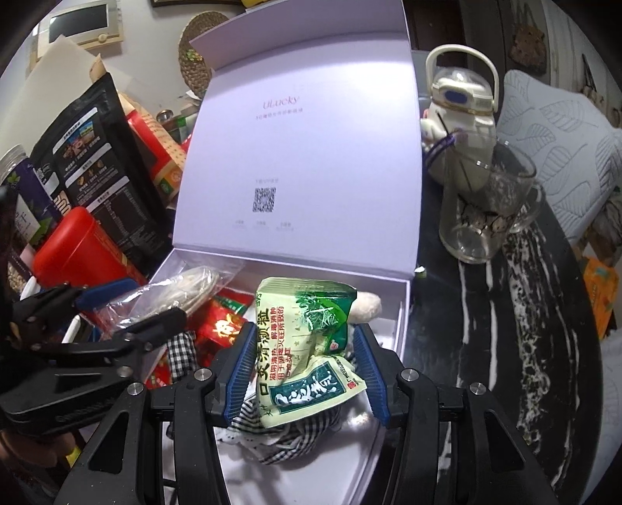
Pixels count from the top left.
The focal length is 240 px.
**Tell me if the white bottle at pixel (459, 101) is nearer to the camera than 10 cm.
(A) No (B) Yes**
(A)

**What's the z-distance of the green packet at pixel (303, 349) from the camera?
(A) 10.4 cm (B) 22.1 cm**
(A)

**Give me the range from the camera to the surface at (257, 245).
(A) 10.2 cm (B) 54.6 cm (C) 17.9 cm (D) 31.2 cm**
(C)

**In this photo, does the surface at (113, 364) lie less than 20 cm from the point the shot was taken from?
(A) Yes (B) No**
(A)

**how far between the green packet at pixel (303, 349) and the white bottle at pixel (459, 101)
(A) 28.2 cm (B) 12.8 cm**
(A)

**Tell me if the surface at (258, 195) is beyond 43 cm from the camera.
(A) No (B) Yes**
(A)

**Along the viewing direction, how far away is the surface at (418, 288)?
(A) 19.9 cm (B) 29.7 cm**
(A)

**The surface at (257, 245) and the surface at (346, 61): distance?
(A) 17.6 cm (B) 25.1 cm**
(A)

